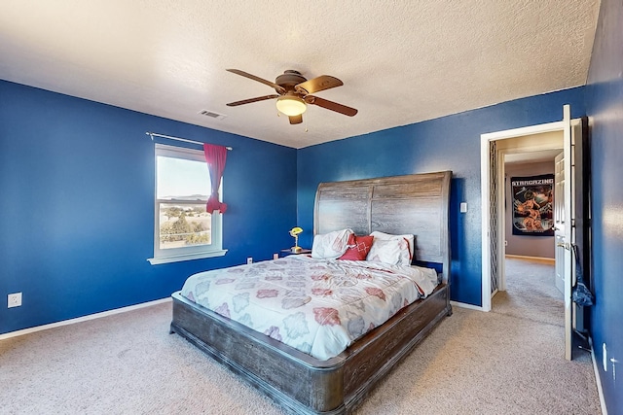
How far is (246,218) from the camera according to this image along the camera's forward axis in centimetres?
484

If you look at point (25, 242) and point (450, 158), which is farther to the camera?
point (450, 158)

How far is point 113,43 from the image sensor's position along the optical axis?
2.17 m

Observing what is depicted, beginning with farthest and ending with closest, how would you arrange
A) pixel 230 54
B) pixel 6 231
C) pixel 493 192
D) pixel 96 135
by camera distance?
1. pixel 493 192
2. pixel 96 135
3. pixel 6 231
4. pixel 230 54

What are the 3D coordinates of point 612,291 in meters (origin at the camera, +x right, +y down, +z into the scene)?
(1.61, 0.45, 1.51)

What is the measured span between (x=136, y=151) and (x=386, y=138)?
3.53 meters

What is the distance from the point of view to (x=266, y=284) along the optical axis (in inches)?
98.3

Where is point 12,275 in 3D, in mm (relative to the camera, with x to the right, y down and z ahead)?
(-2993, 681, 2828)

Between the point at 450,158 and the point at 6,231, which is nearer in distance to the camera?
the point at 6,231

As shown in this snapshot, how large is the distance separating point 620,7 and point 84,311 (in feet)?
15.9

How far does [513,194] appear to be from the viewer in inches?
291

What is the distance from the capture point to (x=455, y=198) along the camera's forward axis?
12.4 feet

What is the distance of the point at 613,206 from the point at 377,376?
5.58 feet

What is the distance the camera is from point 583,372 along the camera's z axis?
2.16m

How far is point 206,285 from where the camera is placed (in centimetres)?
260

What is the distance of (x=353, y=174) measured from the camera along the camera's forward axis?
4832 millimetres

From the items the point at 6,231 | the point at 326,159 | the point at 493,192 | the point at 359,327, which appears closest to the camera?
the point at 359,327

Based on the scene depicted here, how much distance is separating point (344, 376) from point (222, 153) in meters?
3.62

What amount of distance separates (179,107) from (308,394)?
11.1 feet

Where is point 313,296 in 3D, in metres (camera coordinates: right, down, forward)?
(0.02, 0.69, 2.17)

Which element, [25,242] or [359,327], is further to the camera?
[25,242]

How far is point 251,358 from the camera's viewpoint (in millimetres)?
2000

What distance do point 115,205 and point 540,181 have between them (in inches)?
346
